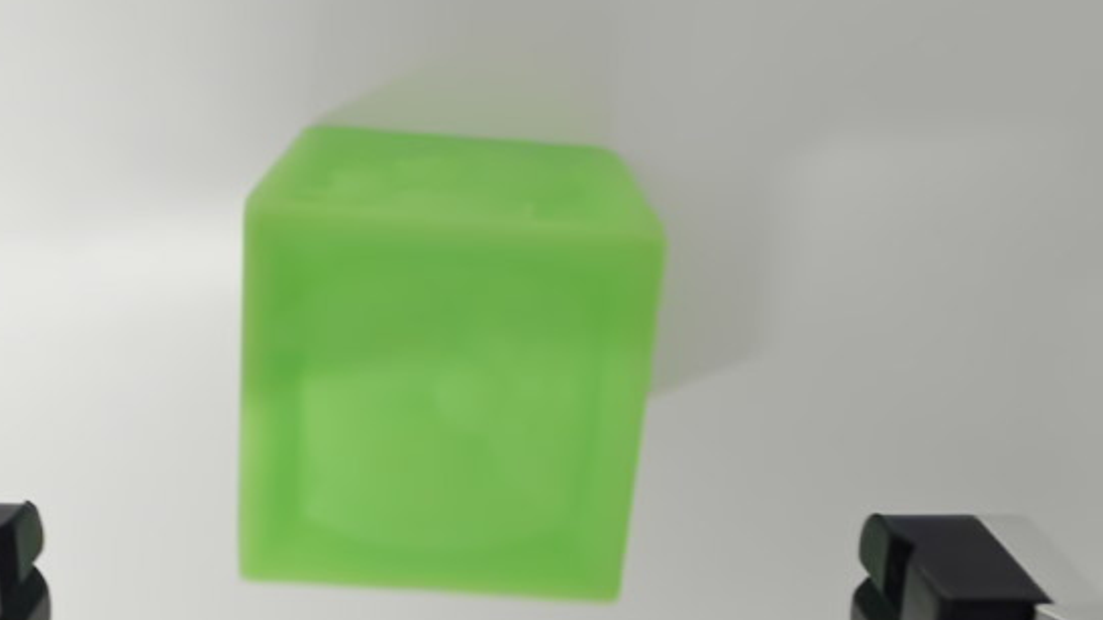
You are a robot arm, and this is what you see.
What would you say the width of the green cube is (centimeters)?
Answer:
about 5.1 cm
distance from camera to the green cube (centimeters)?
Answer:
about 12.5 cm
